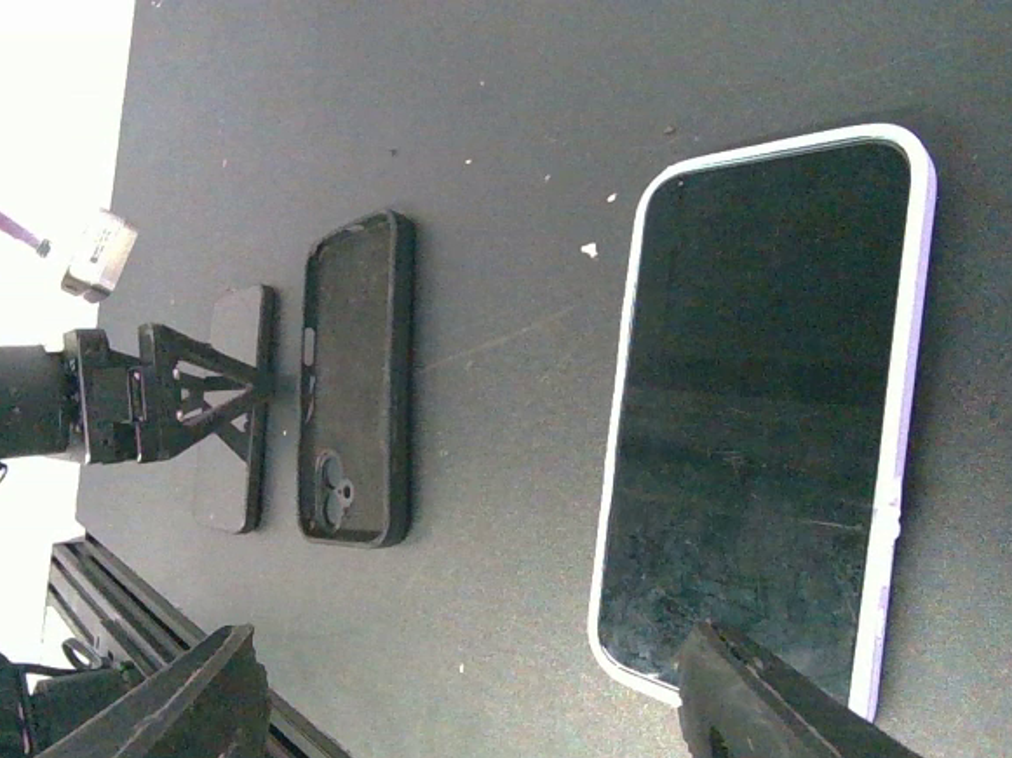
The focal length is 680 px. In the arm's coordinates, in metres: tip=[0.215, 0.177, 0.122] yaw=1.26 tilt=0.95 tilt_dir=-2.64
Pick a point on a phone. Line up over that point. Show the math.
Phone: at (753, 488)
Spot straight below the gripper: (776, 595)
Gap right in the picture ≈ -0.004 m
Gap up in the picture ≈ 0.026 m
Picture right, in the arm's axes = (cos(yaw), sin(yaw)) = (cos(1.26), sin(1.26)) = (0.306, 0.952)
Picture up, in the arm's axes = (-sin(yaw), cos(yaw)) = (-0.952, 0.306)
Move = gap right * picture right + gap up * picture up = -0.004 * (0.306, 0.952) + 0.026 * (-0.952, 0.306) = (-0.026, 0.004) m
Target = tip + move = (0.215, 0.177) + (-0.026, 0.004) = (0.189, 0.181) m
Distance to move = sqrt((-0.026)^2 + 0.004^2) = 0.026 m
Lined up before moving (within 0.02 m)? 0.026 >= 0.02, so no
